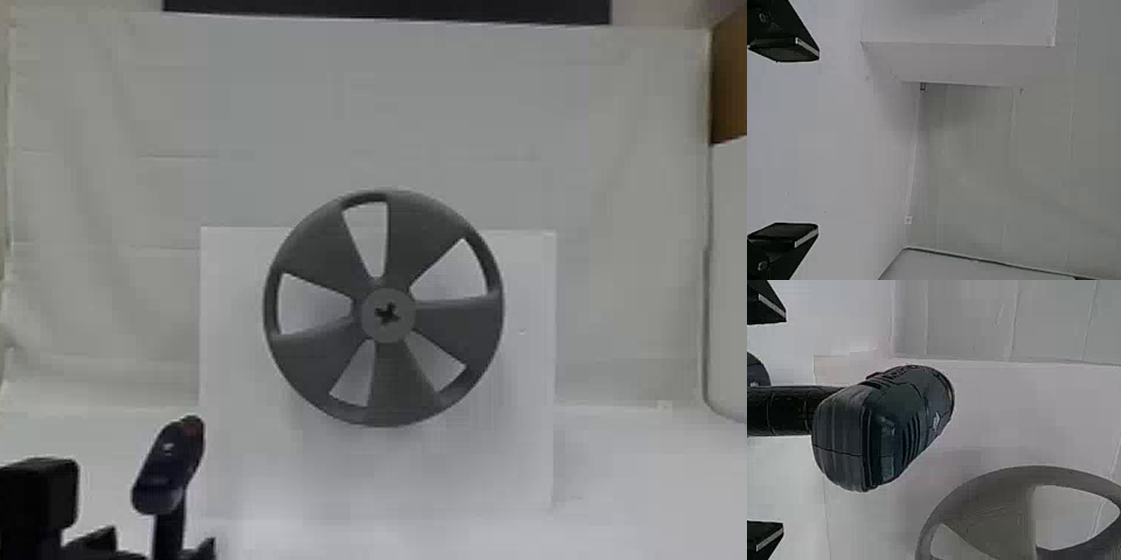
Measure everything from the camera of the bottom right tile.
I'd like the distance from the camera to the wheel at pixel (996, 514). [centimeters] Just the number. 25.7
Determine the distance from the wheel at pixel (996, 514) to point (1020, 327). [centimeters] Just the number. 75.0
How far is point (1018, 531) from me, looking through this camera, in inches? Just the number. 10.0
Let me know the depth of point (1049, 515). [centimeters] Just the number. 36.7
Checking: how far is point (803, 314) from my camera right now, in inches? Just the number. 11.8
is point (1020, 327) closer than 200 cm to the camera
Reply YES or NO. YES.
